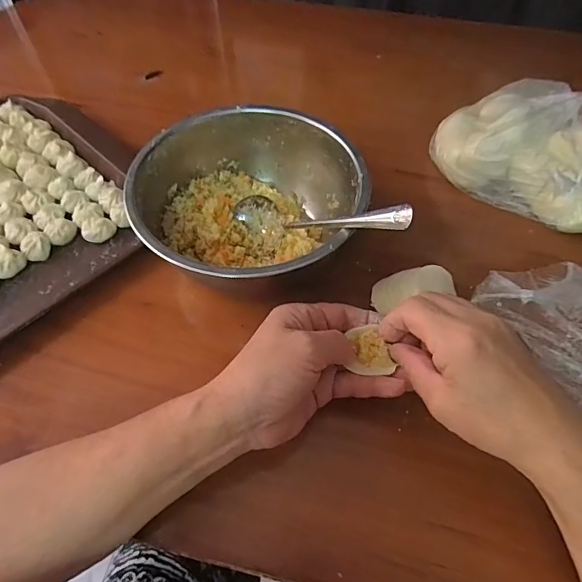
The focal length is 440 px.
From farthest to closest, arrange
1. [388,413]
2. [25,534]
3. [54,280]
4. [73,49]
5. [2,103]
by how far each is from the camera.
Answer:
1. [73,49]
2. [2,103]
3. [54,280]
4. [388,413]
5. [25,534]

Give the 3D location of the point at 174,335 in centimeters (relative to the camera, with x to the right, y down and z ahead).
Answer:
(-9.5, 3.6, 35.6)

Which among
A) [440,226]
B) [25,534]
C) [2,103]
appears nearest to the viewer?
[25,534]

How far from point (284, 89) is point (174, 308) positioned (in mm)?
652

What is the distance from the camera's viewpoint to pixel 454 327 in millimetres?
251

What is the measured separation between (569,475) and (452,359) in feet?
0.265

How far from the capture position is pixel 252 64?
34.41 inches

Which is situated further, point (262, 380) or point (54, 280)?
point (54, 280)

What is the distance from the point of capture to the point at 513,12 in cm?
73.4

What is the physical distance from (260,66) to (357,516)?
2.761ft

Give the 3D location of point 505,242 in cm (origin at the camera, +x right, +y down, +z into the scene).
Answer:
(20.7, -4.7, 42.0)

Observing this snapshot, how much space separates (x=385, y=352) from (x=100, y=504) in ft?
0.660

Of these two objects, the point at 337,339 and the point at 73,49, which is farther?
the point at 73,49

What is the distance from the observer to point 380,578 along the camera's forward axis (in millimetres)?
266

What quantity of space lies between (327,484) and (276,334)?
0.118 metres

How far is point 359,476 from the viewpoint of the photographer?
1.002ft

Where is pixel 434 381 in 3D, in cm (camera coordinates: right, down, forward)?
(8.8, 5.5, 26.5)

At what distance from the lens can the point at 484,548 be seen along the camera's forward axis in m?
0.284

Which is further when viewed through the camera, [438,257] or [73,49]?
[73,49]

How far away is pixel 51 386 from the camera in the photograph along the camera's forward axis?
1.116 ft

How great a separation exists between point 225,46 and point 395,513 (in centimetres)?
86.6

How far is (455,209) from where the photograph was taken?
45.8cm

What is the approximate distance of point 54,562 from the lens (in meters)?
0.241
